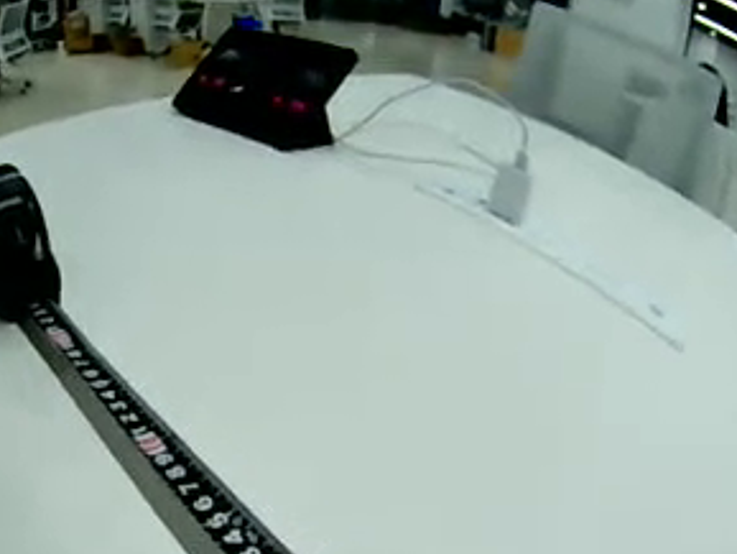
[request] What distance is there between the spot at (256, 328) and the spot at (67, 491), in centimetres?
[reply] 13.9 centimetres
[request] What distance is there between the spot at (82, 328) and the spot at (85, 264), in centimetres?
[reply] 7.2 centimetres
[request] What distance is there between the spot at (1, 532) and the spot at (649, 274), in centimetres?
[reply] 53.5 centimetres
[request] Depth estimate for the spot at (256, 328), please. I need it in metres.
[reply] 0.297 metres
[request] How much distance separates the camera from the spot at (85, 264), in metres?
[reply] 0.325 metres
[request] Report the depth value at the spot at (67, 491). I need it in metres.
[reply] 0.186 metres
